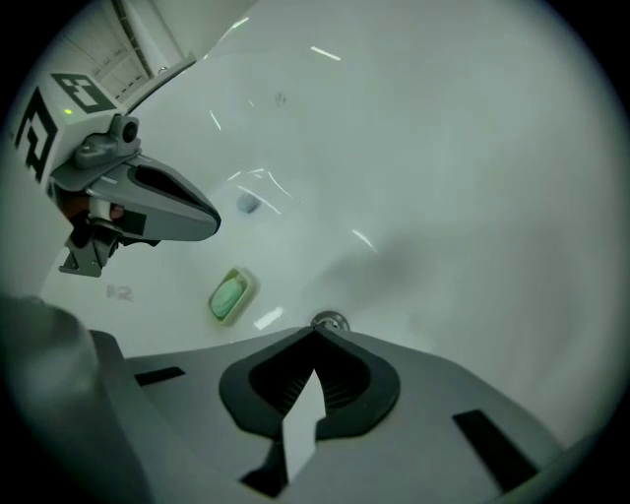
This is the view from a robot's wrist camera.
Question: Hey, which is nearer the camera, the dish seen at <230, 294> or the point at <407, 213>?
Answer: point at <407, 213>

Question: How far would I have to move to get from the point at <190, 195> to the dish seen at <230, 294> in a straight line? Measure in centimetres. Digits only.
Answer: 21.2

Question: How far does the point at <422, 205> lie from the point of view of this shot? Measure in centimetres. Digits only.
Answer: 17.9

